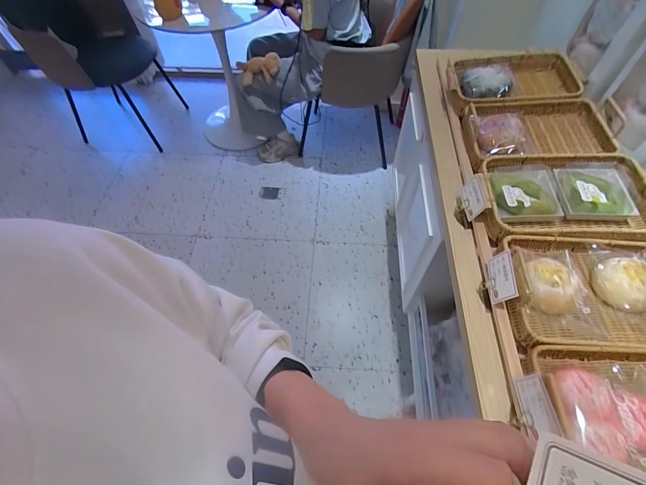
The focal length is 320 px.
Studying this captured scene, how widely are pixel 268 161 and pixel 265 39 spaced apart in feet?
2.130

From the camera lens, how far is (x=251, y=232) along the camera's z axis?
167.1 cm

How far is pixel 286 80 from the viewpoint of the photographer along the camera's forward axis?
1.592 metres

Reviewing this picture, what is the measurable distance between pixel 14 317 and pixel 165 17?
1.812 m

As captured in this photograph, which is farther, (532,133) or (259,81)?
(259,81)

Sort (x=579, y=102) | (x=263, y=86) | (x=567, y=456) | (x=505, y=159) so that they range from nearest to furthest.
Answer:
(x=567, y=456), (x=505, y=159), (x=579, y=102), (x=263, y=86)

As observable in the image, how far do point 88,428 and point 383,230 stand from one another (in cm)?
159.9

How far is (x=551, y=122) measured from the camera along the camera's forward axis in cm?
84.2

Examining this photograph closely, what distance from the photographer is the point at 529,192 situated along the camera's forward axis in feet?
2.174

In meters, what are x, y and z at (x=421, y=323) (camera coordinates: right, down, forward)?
(0.319, 0.264, 1.051)

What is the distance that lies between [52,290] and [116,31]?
2.539 m

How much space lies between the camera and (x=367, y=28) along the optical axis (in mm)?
1545

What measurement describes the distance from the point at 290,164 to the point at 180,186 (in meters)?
0.644

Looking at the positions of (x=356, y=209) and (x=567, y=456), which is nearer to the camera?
(x=567, y=456)

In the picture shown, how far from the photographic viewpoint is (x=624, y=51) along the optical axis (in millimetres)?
764

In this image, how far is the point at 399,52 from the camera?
1.393 m

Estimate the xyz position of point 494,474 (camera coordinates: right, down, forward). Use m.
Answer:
(0.079, 0.107, 0.148)

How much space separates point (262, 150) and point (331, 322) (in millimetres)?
1130

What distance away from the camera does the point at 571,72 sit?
86.2cm

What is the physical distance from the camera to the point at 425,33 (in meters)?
1.486

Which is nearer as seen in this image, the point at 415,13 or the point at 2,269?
the point at 2,269

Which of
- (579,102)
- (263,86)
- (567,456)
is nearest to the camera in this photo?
(567,456)

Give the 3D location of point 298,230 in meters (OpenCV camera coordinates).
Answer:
(-0.128, -0.065, 1.685)
